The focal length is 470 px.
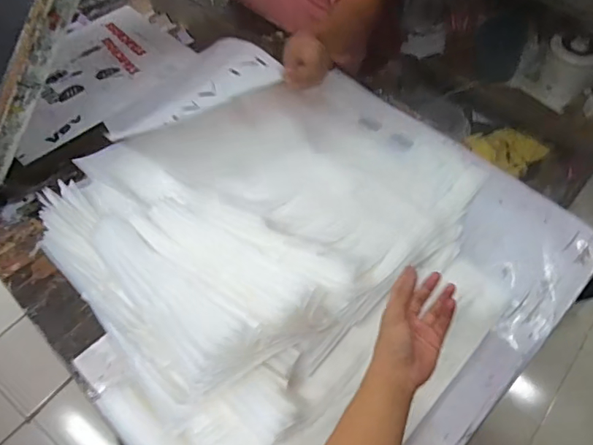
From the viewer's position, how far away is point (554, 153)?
1572 millimetres

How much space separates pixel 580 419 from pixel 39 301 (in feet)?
4.562

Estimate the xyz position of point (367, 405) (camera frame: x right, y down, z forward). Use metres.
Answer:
(0.070, 0.178, 0.445)

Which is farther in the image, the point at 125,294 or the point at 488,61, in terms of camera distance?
the point at 488,61

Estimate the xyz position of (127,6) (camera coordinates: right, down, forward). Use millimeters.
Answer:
(-383, -489, 1161)

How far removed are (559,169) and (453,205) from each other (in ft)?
3.511

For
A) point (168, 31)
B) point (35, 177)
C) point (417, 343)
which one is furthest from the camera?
point (168, 31)

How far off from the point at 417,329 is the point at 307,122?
1.640 feet

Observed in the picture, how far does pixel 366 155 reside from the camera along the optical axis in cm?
82.5

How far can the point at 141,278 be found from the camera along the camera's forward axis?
596mm

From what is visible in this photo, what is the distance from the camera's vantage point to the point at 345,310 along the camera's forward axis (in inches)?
23.35

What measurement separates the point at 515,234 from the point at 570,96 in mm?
971

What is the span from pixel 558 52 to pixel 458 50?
0.298 m

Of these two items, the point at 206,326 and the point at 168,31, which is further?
the point at 168,31

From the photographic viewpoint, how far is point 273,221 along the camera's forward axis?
685 millimetres

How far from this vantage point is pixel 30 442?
1390mm

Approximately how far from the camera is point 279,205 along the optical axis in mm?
720

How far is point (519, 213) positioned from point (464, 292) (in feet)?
0.594

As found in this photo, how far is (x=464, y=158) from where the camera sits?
0.829m

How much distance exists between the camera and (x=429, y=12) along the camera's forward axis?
1607mm

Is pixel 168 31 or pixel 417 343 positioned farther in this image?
pixel 168 31

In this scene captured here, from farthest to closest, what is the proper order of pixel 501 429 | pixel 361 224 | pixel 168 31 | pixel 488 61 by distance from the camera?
pixel 488 61 → pixel 501 429 → pixel 168 31 → pixel 361 224

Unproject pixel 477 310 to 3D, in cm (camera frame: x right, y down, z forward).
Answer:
(26.5, 12.9, 66.6)
